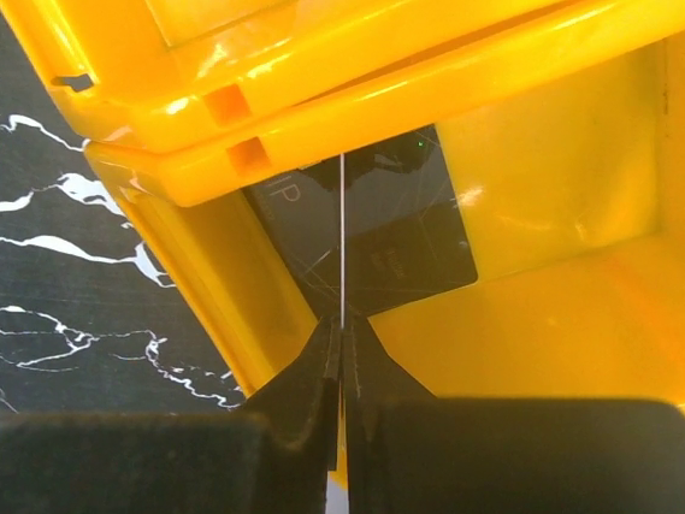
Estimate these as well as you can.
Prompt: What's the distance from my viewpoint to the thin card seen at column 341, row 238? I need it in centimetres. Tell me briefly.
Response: 19.3 centimeters from the camera.

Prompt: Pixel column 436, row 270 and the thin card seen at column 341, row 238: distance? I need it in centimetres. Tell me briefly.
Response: ~4.1 centimeters

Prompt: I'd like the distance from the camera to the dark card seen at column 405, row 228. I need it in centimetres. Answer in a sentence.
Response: It's about 19.5 centimeters away.

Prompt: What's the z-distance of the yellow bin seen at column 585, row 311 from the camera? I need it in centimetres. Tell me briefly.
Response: Looks like 18.0 centimeters.

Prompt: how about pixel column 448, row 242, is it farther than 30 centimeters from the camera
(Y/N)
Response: N

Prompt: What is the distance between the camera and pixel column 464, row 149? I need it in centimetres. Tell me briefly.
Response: Maybe 18.1 centimeters.

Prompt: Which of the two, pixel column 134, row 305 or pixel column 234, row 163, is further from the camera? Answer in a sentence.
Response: Pixel column 134, row 305 sits farther back.

